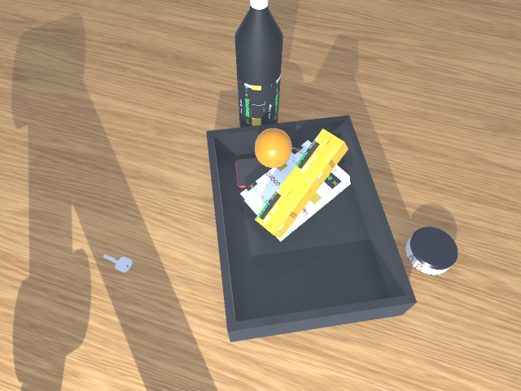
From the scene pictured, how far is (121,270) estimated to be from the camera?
2.379ft

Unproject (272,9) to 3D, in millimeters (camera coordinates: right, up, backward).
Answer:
(34, 537, -1148)

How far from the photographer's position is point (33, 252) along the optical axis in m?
0.747

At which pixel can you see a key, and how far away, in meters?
(120,263), 0.732 meters

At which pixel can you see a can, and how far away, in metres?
[431,250], 0.716 metres

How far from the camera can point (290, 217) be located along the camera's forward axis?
2.257ft

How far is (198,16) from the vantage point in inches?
44.41

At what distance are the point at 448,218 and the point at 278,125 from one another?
386 mm

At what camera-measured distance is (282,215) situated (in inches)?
26.81

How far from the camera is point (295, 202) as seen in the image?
67.7 centimetres

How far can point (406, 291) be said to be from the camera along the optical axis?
63.5cm

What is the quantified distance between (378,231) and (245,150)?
328 mm

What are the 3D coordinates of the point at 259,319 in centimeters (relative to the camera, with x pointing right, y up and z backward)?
(-0.2, -19.1, -61.0)

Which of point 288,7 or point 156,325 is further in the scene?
point 288,7

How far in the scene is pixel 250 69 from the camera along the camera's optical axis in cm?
73.4

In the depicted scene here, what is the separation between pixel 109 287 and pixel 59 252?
125 mm

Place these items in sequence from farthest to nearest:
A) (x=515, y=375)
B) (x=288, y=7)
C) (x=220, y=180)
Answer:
(x=288, y=7) → (x=220, y=180) → (x=515, y=375)

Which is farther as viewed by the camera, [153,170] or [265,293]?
[153,170]

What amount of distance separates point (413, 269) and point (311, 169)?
0.272 meters
